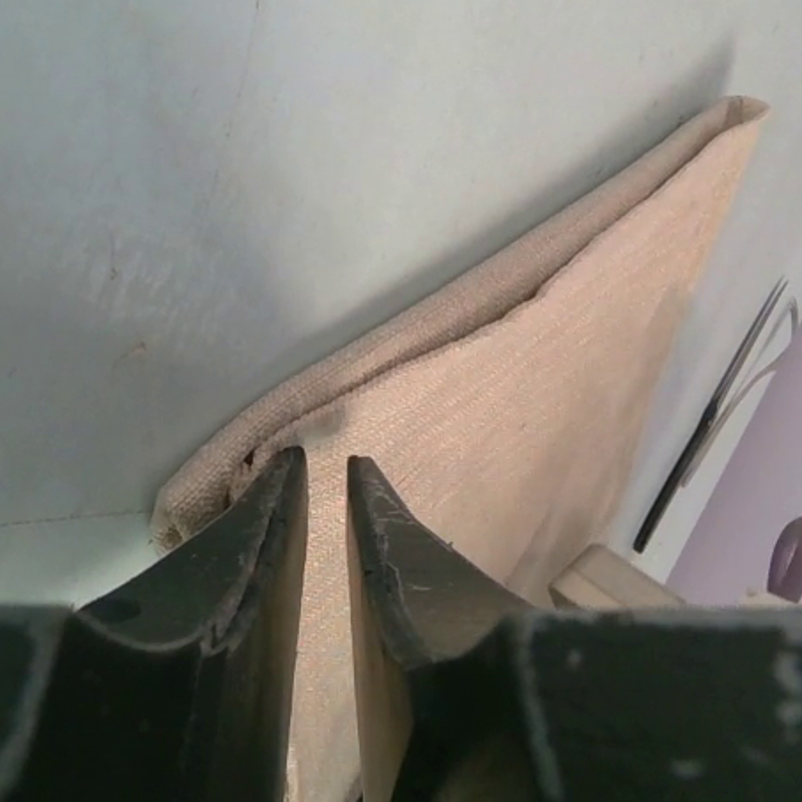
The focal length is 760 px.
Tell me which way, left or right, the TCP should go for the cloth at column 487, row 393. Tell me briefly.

Right, I think.

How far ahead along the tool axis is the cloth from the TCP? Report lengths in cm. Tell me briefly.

Approx. 4.6 cm.

